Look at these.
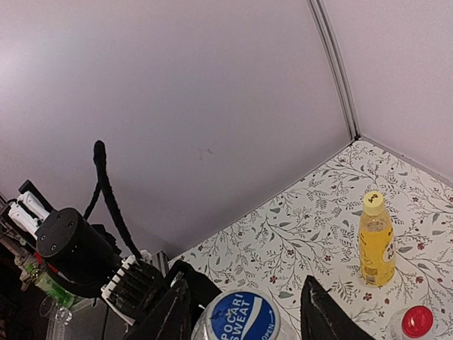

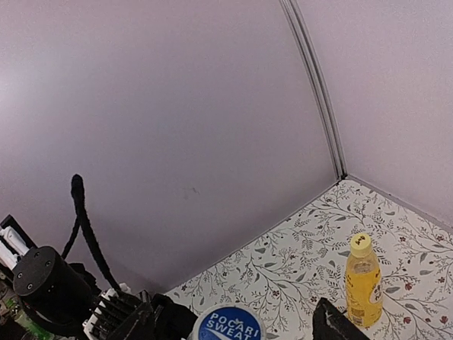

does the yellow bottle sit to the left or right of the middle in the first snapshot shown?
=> Right
